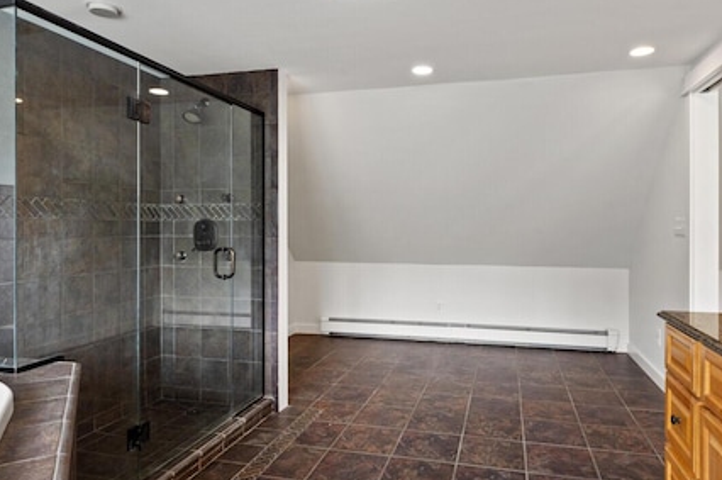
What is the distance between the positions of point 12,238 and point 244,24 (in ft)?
5.31

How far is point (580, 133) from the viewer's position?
3535 millimetres

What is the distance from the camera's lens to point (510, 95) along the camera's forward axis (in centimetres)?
343

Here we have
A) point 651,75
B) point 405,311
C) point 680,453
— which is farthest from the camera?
point 405,311

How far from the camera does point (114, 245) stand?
3.23m

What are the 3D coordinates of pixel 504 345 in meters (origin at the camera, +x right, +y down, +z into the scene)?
(1.46, 1.06, 4.82)

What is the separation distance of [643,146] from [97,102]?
3694 mm

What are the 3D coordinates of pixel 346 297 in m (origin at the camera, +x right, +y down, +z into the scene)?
(-0.14, 0.63, 5.35)

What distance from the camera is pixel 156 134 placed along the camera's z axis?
9.65 ft

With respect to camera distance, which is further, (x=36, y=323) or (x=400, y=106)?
(x=400, y=106)

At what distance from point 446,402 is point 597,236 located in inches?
83.3

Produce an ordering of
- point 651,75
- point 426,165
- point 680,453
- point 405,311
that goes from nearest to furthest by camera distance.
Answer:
point 680,453
point 651,75
point 426,165
point 405,311

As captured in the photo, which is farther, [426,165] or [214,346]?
[426,165]

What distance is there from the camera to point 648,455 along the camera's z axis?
8.33 ft

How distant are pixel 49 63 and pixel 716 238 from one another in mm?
3889

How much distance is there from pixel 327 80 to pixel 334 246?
2058mm

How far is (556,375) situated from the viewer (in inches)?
154

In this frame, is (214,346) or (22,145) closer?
(22,145)

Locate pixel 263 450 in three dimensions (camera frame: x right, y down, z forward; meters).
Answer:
(-0.53, 1.17, 2.78)

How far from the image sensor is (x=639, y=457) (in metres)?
2.53

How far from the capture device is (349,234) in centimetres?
496

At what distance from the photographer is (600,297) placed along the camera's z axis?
14.9 feet

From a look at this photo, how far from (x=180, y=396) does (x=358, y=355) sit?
1.80 metres
